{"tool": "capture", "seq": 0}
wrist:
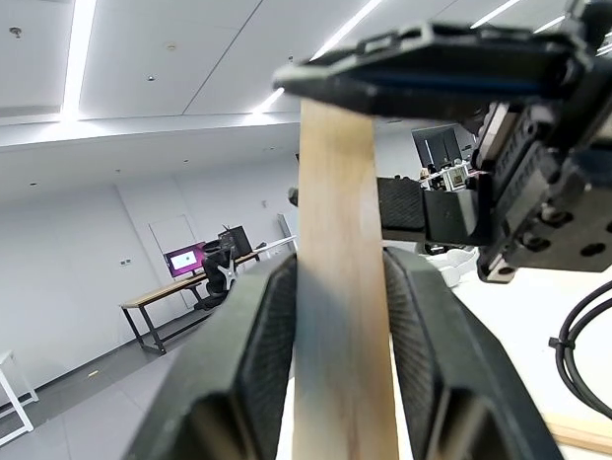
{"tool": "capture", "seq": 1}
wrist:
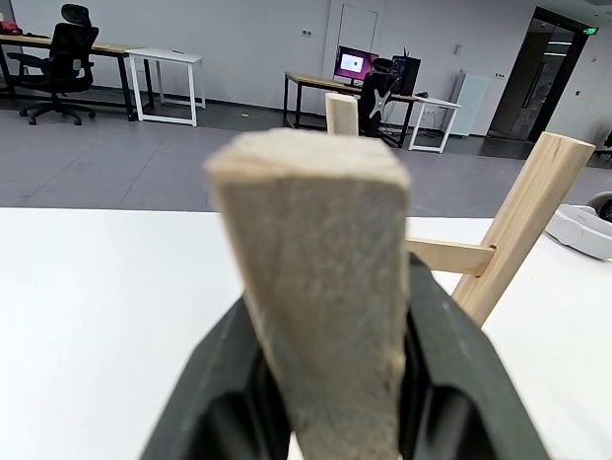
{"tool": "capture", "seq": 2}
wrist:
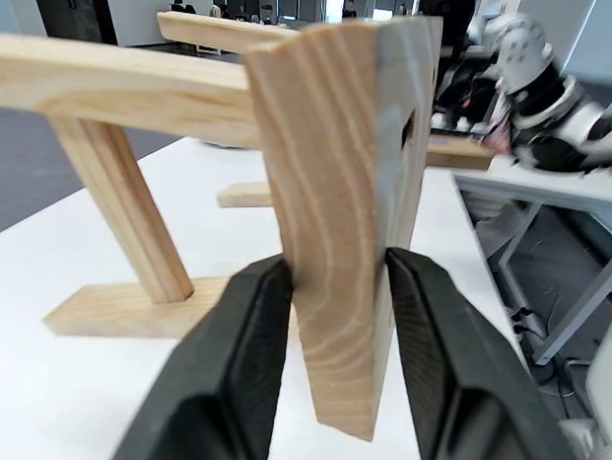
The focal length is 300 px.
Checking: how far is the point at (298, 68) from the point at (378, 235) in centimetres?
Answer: 4.5
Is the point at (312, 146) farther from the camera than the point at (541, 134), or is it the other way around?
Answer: point at (541, 134)
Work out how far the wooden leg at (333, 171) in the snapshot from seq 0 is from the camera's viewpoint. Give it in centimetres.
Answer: 10.0
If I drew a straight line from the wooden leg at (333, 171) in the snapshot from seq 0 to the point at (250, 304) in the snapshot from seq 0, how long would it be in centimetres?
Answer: 5.4
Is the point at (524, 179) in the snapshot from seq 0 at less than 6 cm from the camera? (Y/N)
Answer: N.
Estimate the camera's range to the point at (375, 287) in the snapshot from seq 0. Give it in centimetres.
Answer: 8.5
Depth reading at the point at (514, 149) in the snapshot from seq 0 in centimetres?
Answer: 12.8
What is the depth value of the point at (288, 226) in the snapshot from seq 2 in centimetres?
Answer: 8.5
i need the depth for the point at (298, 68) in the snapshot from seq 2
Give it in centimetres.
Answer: 6.8
